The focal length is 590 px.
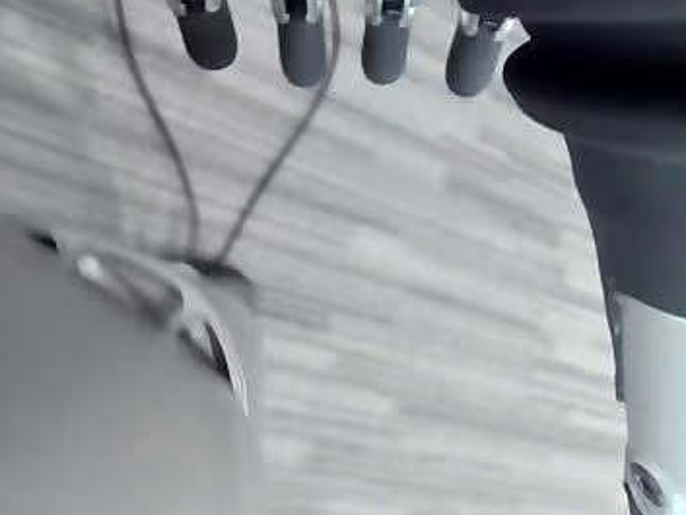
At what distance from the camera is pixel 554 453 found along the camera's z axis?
0.79 meters

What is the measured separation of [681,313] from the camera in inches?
3.06

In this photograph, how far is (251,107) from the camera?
0.57 metres

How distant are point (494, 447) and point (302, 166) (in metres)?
0.43

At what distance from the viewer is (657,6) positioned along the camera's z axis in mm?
53

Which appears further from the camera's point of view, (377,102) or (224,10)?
(377,102)

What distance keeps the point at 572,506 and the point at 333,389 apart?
415mm

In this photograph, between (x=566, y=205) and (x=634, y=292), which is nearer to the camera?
(x=634, y=292)

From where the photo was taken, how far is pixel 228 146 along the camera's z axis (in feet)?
1.83

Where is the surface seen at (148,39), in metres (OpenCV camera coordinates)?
(-0.176, -0.198, 0.517)

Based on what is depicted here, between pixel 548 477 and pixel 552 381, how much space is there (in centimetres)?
12.4

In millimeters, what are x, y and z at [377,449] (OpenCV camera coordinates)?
(40, 209, 668)

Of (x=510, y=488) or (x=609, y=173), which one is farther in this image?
(x=510, y=488)

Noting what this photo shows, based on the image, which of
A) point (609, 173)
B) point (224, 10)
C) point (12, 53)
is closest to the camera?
point (609, 173)

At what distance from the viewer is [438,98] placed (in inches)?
26.16

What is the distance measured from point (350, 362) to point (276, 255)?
14.5 cm

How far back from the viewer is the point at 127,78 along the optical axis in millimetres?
511

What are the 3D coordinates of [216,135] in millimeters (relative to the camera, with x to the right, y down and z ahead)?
(-120, -118, 551)

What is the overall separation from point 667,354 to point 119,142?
1.661 feet

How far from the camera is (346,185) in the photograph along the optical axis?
24.37 inches

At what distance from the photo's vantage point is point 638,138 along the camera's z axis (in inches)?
2.47

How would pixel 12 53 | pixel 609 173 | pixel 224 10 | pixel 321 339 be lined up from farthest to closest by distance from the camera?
1. pixel 321 339
2. pixel 12 53
3. pixel 224 10
4. pixel 609 173

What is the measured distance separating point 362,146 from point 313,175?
67mm
